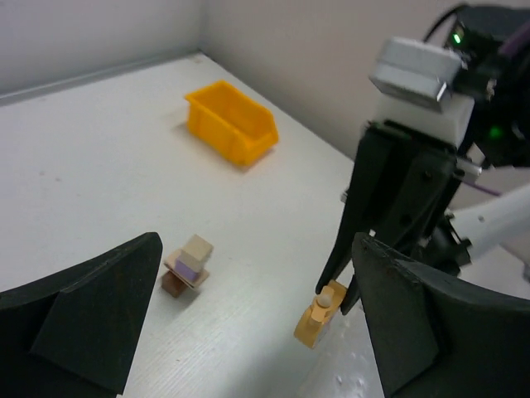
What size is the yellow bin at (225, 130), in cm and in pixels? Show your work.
Physical size ≈ 18.9 cm
Edge pixels: (191, 93), (267, 149)
Size in pixels = √((267 - 191)² + (149 - 93)²) = 94 px
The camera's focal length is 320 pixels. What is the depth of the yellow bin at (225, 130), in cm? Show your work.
Depth = focal length × physical size / size in pixels = 320 × 18.9 / 94 = 64.3 cm
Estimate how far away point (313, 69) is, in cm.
79.1
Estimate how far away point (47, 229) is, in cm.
45.9
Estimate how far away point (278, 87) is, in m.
0.873
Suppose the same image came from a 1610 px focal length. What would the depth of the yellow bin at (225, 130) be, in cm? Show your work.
Depth = focal length × physical size / size in pixels = 1610 × 18.9 / 94 = 323.7 cm
